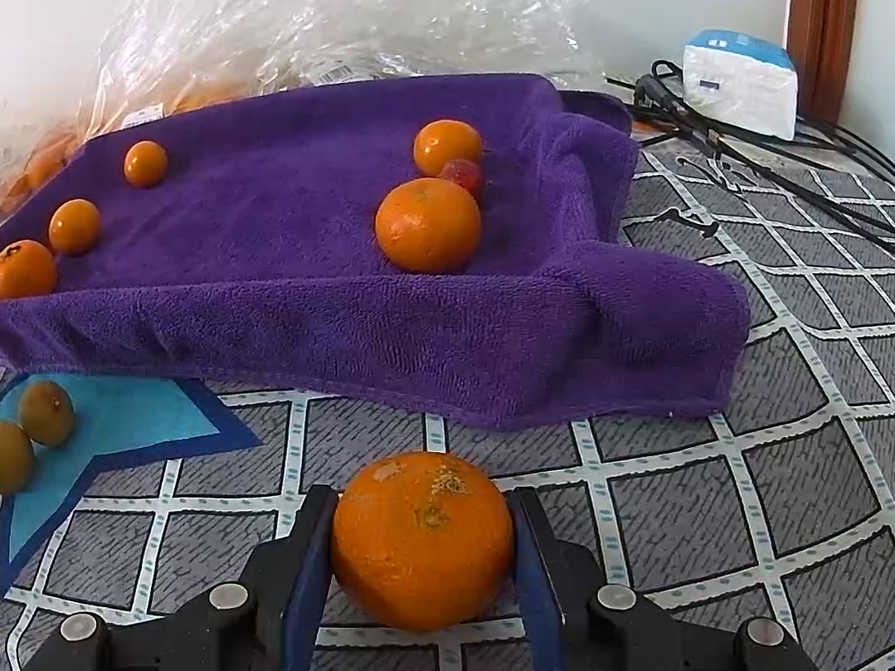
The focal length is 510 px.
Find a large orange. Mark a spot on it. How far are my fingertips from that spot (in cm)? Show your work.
Where the fingertips would meet: at (426, 511), depth ≈ 12.9 cm
Large orange: at (423, 529), depth ≈ 9.6 cm
Ahead = object depth - fingertip depth = 9.6 - 12.9 = -3.3 cm
Right of the fingertips ≈ -0.1 cm
Down from the fingertips ≈ -0.6 cm
Straight-line distance = √(ahead² + right² + down²) = √((-3.3)² + (-0.1)² + (-0.6)²) = 3.4 cm
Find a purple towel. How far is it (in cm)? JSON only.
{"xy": [248, 267], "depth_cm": 21.0}
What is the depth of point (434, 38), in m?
0.329
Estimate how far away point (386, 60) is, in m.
0.304
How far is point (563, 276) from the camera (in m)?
0.131
